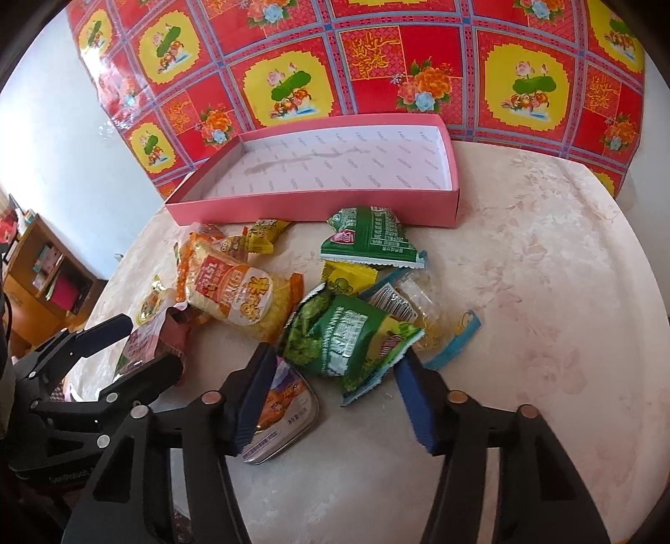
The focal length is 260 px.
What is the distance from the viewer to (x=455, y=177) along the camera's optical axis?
0.509 ft

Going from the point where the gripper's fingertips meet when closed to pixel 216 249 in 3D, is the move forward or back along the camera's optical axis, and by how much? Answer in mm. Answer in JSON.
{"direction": "forward", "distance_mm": 27}

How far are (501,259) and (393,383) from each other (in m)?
0.110

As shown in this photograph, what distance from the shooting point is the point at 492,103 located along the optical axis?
20.0 centimetres

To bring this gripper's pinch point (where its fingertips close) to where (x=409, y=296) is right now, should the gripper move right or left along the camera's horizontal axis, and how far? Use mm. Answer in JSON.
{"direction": "right", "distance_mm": 35}

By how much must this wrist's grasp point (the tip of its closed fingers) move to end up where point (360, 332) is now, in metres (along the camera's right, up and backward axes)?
(0.009, 0.016, 0.028)

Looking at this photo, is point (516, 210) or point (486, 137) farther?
point (486, 137)

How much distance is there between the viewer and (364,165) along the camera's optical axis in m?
0.239

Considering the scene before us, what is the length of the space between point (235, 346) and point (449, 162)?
0.727 ft

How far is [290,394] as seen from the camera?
0.374ft

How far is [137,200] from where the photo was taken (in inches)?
18.69

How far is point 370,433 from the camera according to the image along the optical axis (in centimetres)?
11.0

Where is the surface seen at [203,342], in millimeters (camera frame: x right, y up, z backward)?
(-95, -44, -163)

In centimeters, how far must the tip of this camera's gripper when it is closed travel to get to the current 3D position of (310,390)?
2.5

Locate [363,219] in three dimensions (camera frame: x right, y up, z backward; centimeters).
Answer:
(1.5, 3.4, -13.9)

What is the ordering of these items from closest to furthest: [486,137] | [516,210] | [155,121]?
[516,210]
[486,137]
[155,121]

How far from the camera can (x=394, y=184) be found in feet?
0.690

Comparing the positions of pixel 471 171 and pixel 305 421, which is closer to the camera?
pixel 305 421

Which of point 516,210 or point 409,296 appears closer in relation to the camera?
point 409,296

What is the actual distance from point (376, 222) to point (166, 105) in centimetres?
39.0

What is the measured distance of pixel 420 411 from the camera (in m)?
0.076

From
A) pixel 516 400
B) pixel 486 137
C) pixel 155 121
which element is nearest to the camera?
pixel 516 400

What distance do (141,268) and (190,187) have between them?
0.113m

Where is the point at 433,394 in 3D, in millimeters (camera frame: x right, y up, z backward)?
(33, -38, -76)

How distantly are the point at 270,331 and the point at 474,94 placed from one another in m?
0.310

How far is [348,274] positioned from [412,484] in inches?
4.57

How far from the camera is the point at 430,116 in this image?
0.237 metres
